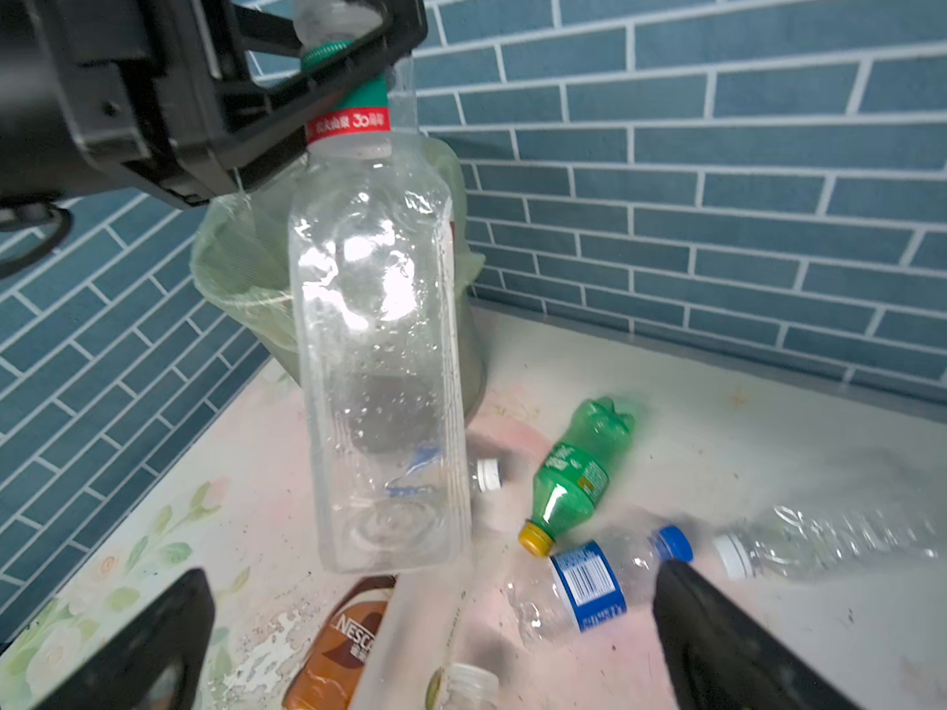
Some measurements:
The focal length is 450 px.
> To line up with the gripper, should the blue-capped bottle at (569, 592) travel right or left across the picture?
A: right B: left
B
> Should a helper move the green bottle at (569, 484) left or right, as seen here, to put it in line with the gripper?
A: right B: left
B
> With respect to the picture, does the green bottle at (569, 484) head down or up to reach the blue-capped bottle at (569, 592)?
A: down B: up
A
